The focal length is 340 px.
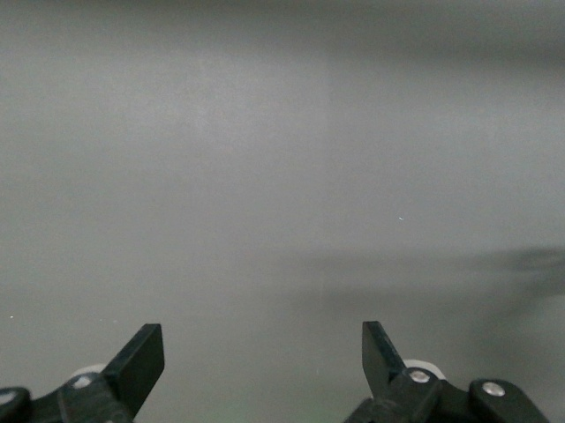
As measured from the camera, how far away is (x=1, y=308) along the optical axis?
619 mm

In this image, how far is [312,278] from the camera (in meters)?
0.62

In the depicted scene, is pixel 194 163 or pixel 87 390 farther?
pixel 194 163

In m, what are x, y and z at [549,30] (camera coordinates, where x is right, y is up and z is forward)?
(0.434, 0.304, 0.559)

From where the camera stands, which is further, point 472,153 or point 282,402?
point 282,402

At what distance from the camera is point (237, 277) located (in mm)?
615

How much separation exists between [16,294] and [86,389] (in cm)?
67.6

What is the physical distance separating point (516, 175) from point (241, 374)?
24.15 inches

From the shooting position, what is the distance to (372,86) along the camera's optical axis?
1.868ft

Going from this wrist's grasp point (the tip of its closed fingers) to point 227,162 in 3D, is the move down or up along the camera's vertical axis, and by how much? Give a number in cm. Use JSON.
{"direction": "up", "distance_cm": 15.3}

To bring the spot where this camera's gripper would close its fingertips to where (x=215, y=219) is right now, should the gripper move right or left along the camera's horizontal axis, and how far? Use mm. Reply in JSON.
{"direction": "left", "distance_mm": 111}

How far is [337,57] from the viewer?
0.56 m

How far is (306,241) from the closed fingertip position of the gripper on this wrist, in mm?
445

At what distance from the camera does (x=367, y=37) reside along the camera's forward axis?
0.56 meters

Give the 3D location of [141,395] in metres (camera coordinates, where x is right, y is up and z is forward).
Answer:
(-0.054, -0.067, 0.127)

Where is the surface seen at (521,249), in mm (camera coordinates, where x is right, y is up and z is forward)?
(428, -63, 615)

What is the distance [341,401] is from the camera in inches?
25.76

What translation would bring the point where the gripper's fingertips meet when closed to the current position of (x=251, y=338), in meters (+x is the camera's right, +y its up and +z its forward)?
(-0.053, -0.167, 0.468)

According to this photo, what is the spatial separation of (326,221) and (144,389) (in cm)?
49.2

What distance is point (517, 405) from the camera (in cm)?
9.0

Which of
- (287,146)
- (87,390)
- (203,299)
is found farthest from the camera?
(203,299)

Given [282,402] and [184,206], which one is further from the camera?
[282,402]

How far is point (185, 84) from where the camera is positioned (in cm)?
56.6

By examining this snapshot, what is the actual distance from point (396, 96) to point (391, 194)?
16.5 cm

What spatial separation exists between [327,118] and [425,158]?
18.3 centimetres

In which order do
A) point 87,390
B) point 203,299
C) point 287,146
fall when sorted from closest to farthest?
point 87,390 < point 287,146 < point 203,299

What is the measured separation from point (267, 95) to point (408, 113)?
24.0cm
